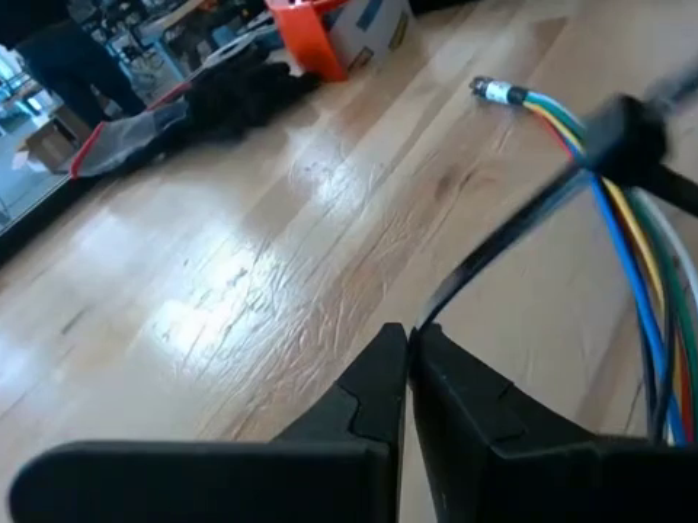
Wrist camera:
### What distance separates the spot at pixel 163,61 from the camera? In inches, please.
143.4

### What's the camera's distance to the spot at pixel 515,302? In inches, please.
6.4

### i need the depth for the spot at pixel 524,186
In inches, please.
7.9

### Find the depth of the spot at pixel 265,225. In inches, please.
10.8

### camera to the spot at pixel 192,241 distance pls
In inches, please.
11.8

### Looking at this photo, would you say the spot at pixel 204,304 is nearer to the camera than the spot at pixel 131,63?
yes

